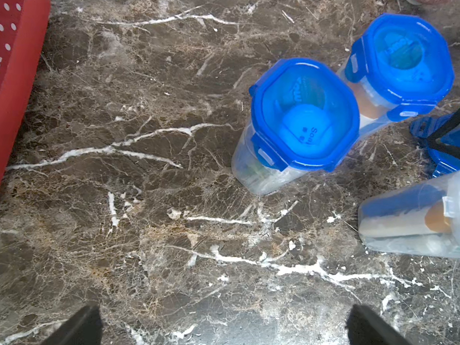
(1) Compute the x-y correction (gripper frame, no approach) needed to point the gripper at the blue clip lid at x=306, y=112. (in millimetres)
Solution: right: 62 millimetres and up: 45 millimetres
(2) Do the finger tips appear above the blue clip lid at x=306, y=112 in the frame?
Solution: no
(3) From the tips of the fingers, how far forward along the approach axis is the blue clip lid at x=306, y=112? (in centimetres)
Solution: around 12.6 centimetres
